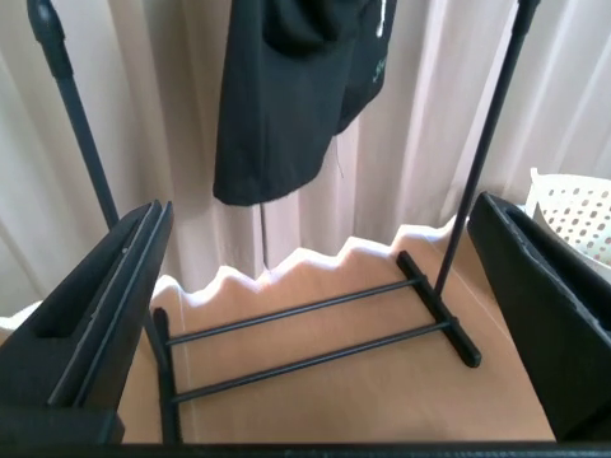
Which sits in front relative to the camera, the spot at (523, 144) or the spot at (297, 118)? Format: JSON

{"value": "spot at (297, 118)"}

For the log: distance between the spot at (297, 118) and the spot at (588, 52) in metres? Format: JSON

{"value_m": 1.043}

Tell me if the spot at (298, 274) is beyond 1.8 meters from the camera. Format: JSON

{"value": false}

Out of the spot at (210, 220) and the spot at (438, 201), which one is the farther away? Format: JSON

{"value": "spot at (438, 201)"}

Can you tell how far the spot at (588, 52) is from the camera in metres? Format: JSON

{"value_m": 1.168}

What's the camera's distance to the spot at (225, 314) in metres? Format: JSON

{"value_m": 1.198}

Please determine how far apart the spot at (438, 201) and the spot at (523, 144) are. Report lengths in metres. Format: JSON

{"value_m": 0.303}

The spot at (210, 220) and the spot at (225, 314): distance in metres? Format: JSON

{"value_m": 0.278}

